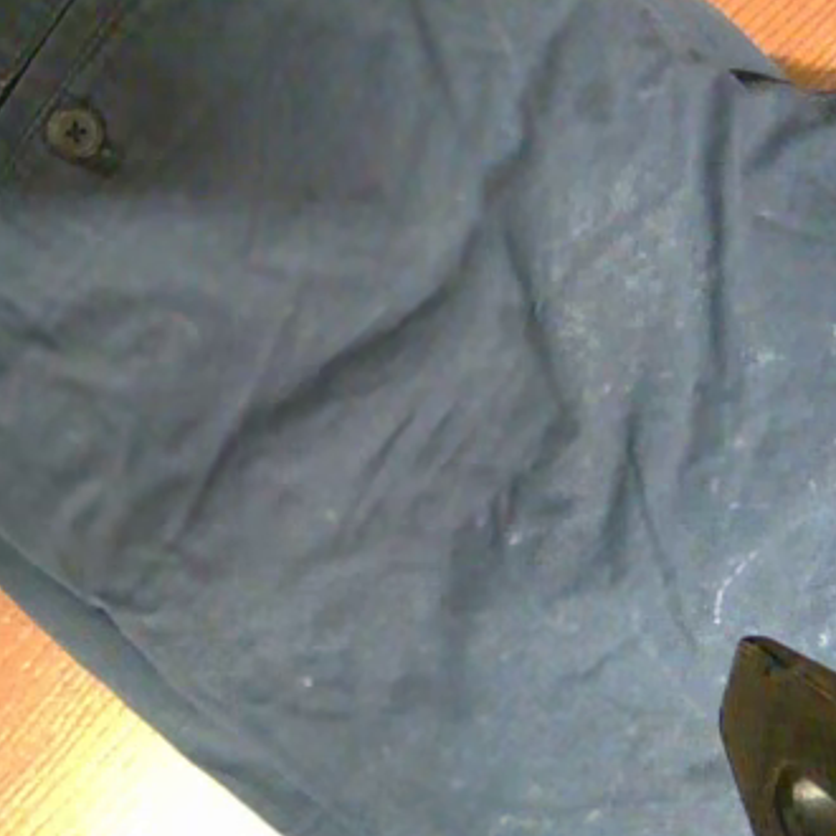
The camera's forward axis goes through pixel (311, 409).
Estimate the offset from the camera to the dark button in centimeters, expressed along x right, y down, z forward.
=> (-6.8, -8.3, 23.6)
